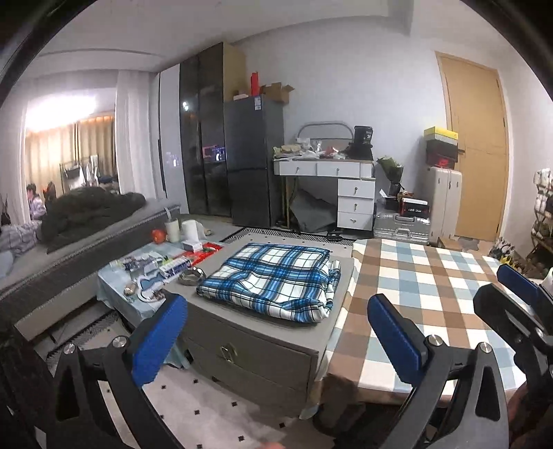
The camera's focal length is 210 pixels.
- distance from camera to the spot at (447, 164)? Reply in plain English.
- From the lens, the spot at (447, 164) is about 1.19 metres away.
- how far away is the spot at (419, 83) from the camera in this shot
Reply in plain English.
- Measured from the camera, the spot at (419, 83) is 1.29 metres away.
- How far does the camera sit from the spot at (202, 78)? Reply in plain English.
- The spot at (202, 78) lies at roughly 1.83 metres from the camera.
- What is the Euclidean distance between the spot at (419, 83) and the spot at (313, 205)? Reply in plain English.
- The distance from the spot at (419, 83) to the spot at (313, 205) is 1.69 metres.
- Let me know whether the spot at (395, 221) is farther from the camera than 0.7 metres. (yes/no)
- yes
